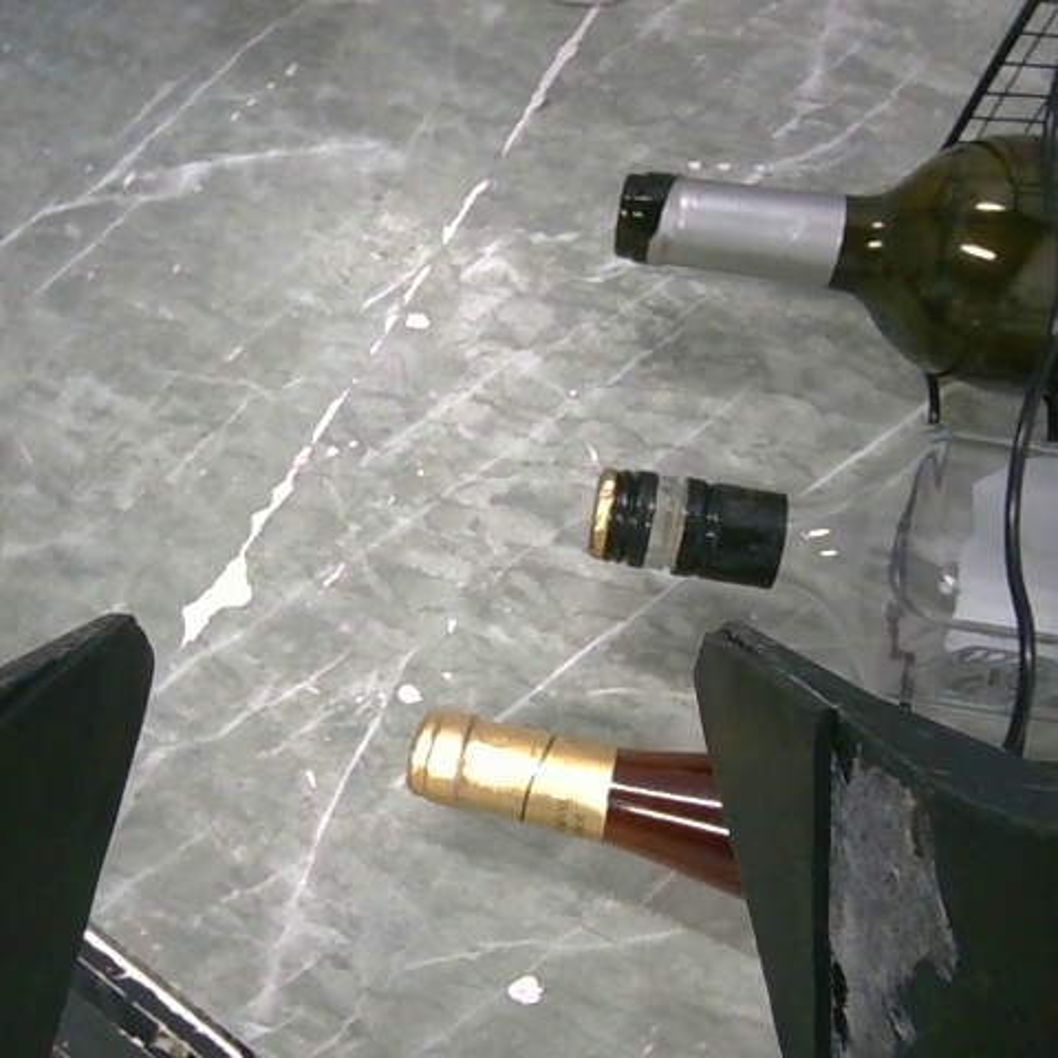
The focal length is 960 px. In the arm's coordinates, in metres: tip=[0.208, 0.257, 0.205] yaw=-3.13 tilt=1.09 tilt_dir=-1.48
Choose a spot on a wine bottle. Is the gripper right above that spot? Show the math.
Wine bottle: pixel (937, 247)
Where the gripper would land: (533, 695)
Offset right in the picture ≈ 0.126 m
Offset up in the picture ≈ 0.126 m
Picture right, in the arm's axes = (cos(yaw), sin(yaw)) = (cos(-3.13), sin(-3.13)) = (-1.000, -0.012)
Picture up, in the arm's axes = (-sin(yaw), cos(yaw)) = (0.012, -1.000)
Move = offset right × picture right + offset up × picture up = 0.126 × (-1.000, -0.012) + 0.126 × (0.012, -1.000) = (-0.124, -0.128) m
New position = tip + move = (0.208, 0.257) + (-0.124, -0.128) = (0.084, 0.129) m
Length of the move = √((-0.124)² + (-0.128)²) = 0.178 m
Lined up (within 0.02 m)? 0.178 ≥ 0.02, so no
